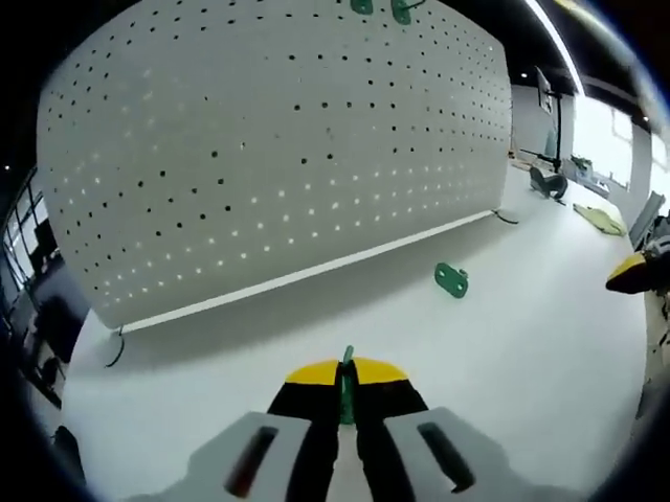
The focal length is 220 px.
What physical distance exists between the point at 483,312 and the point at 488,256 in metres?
0.11

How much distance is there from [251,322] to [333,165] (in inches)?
6.77

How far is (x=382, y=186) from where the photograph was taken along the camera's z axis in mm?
236

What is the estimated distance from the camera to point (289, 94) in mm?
148

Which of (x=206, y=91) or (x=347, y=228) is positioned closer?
(x=206, y=91)

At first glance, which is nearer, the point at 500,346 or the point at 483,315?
the point at 500,346

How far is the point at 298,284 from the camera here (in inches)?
9.43

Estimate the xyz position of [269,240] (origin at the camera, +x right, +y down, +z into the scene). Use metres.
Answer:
(-0.072, -0.017, 0.211)

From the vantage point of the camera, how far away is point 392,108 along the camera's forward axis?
19.0 cm

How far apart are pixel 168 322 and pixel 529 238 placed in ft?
1.80

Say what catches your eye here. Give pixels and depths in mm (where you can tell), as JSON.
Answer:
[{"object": "white table", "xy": [523, 356]}, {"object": "white perforated board", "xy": [283, 136], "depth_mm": 167}]

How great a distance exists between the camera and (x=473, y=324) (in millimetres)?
171

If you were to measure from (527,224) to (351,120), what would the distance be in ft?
1.29

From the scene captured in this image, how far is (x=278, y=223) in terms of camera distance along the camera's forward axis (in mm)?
207

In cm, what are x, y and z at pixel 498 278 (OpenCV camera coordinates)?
(18.7, 2.6, 21.6)

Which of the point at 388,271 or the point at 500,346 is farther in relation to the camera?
the point at 388,271

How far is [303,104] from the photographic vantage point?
158 millimetres

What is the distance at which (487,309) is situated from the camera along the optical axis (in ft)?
0.60
